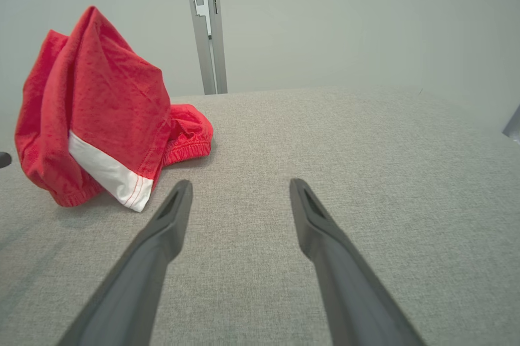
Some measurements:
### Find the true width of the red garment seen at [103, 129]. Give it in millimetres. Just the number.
147

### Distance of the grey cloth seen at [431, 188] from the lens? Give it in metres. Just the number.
0.241

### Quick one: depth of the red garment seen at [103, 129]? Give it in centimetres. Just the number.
21.0

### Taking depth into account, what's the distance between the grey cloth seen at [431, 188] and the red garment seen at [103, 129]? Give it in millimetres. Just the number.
319

